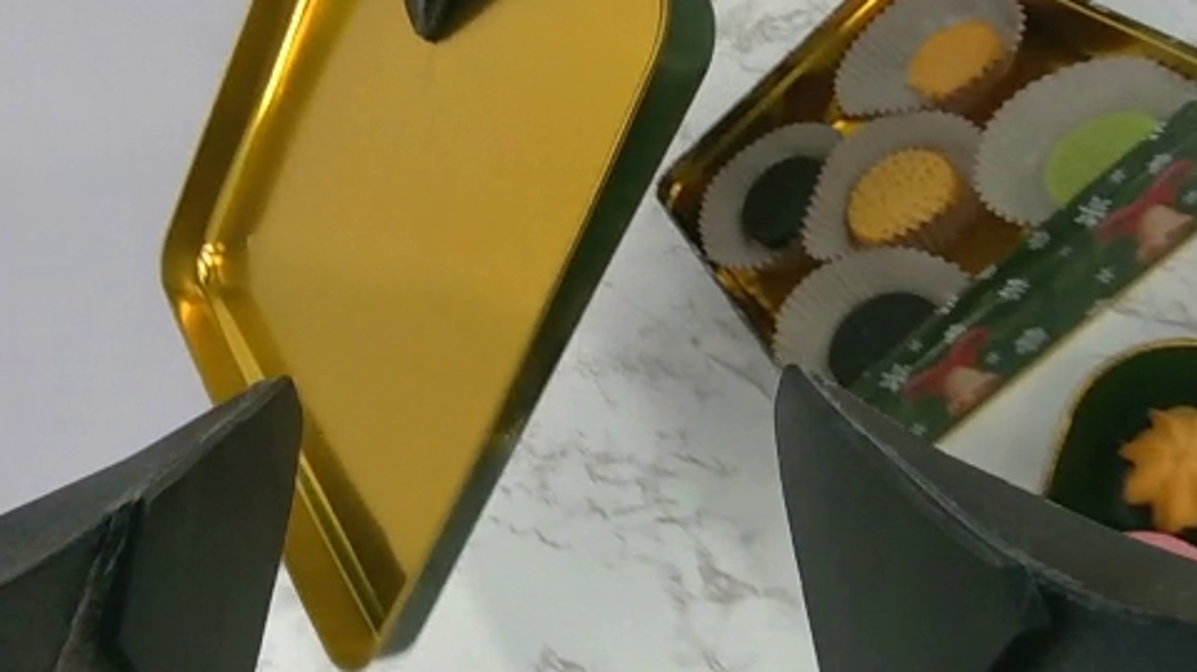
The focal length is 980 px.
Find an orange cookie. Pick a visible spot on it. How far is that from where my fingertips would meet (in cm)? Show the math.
Where the fingertips would meet: at (535, 400), depth ≈ 14.9 cm
Orange cookie: at (1190, 475), depth ≈ 28.0 cm
Forward = object depth − fingertip depth = 28.0 − 14.9 = 13.1 cm
Right of the fingertips ≈ 18.8 cm
Down from the fingertips ≈ 3.9 cm
Distance = √(forward² + right² + down²) = √(13.1² + 18.8² + 3.9²) = 23.2 cm
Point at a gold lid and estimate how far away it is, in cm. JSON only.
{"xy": [401, 218], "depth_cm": 25.4}
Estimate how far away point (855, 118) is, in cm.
44.2
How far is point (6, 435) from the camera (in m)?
0.543
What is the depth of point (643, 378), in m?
0.483
